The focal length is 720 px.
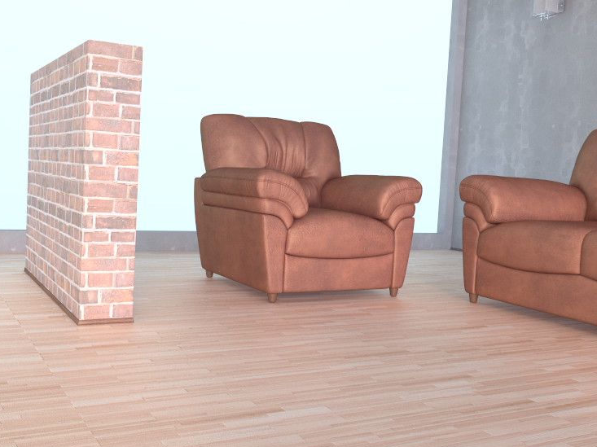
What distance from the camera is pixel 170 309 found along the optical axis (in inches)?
123

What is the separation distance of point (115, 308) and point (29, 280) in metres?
1.09

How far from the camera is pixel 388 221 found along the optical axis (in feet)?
12.0

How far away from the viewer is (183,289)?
3640 millimetres

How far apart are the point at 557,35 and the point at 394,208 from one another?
8.61 feet

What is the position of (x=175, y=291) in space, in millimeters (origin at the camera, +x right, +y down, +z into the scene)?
(-599, 334, 3559)

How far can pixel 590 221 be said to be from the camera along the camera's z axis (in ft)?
11.2

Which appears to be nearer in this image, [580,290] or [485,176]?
[580,290]

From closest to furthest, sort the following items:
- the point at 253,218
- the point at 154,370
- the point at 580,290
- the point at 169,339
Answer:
the point at 154,370 → the point at 169,339 → the point at 580,290 → the point at 253,218

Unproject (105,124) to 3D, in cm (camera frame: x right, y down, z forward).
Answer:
(-72, -37, 272)

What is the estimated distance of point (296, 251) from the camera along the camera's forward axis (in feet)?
11.1

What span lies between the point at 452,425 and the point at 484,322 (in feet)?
4.68

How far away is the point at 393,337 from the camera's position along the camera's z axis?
110 inches

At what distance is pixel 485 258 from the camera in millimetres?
3530

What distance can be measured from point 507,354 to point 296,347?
0.77 metres

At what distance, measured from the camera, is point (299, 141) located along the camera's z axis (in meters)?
4.09

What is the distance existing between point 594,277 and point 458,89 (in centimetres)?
363

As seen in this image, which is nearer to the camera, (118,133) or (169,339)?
(169,339)

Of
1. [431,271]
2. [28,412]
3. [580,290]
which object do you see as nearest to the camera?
[28,412]

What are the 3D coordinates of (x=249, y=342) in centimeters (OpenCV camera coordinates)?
(-17, 43, 260)

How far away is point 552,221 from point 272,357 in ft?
5.22

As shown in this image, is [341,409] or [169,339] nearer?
[341,409]

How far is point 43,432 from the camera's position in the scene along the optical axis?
1659 millimetres
